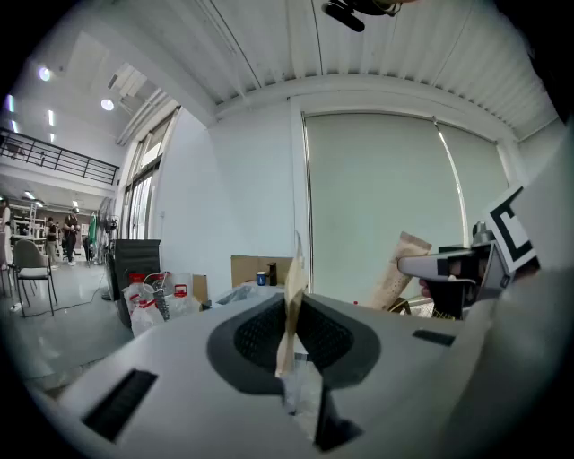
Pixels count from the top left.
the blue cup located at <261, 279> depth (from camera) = 94.8cm
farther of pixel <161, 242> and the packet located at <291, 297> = pixel <161, 242>
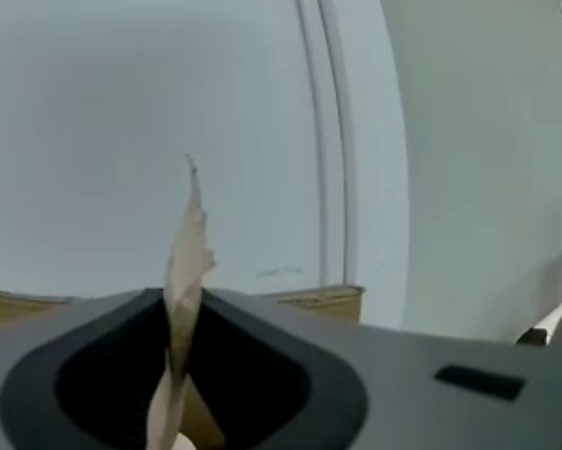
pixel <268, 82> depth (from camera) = 34.6cm
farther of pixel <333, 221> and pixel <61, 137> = pixel <333, 221>
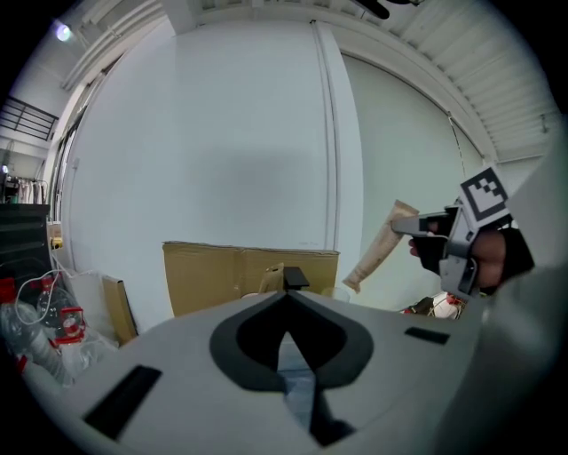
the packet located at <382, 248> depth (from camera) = 22.7cm
